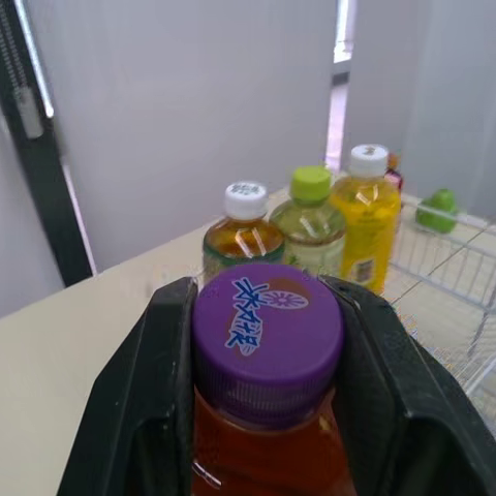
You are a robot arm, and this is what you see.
In this photo, of the white cap at (245, 200) and the purple-capped bottle, the one closer to the camera is the purple-capped bottle.
A grasp on the white cap at (245, 200) requires a jaw opening of about 3 centimeters.
The width across the green cap at (309, 186) works out to 3 centimeters.
The distance from the camera to the green cap at (309, 186) is 31 centimeters.
